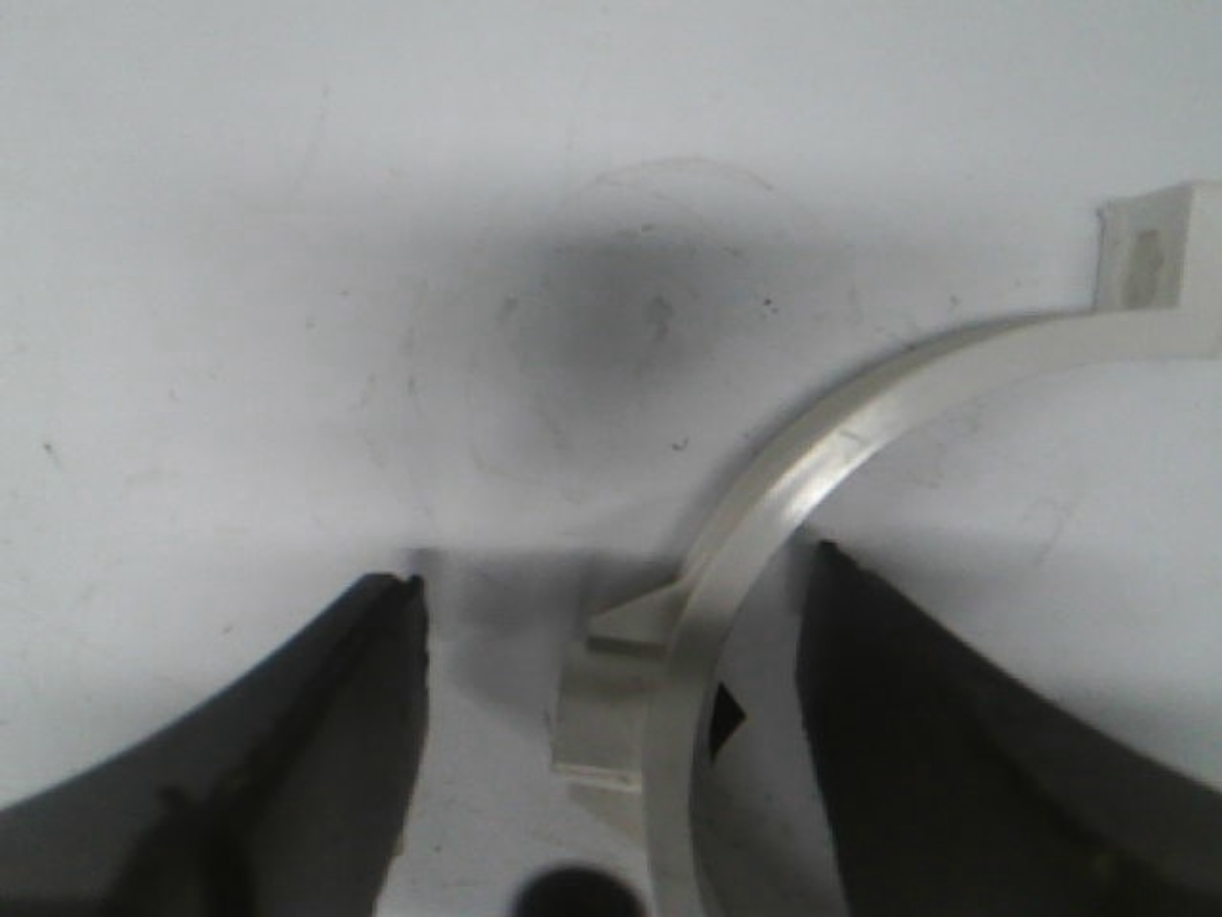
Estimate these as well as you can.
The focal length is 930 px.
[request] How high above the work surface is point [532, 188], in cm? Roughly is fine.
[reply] About 0 cm
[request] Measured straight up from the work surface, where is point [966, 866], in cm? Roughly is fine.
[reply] About 5 cm
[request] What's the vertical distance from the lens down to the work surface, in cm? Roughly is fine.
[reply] About 13 cm
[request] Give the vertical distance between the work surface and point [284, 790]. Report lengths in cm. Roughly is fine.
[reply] About 6 cm
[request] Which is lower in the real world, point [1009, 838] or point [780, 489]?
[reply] Point [780, 489]
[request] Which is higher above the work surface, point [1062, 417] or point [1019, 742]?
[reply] Point [1019, 742]
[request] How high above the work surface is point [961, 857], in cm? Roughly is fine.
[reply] About 5 cm
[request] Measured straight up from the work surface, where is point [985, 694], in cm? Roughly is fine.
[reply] About 5 cm
